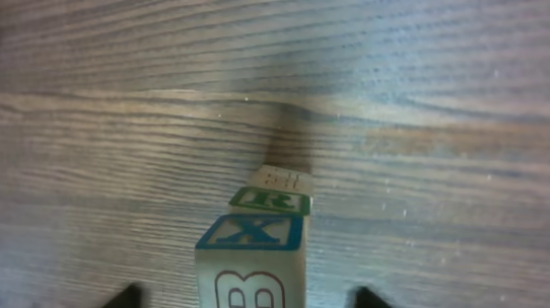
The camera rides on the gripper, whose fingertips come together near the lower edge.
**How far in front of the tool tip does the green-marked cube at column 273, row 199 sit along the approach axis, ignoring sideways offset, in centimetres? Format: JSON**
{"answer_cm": 4.5}

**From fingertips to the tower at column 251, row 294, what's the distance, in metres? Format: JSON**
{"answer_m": 0.007}

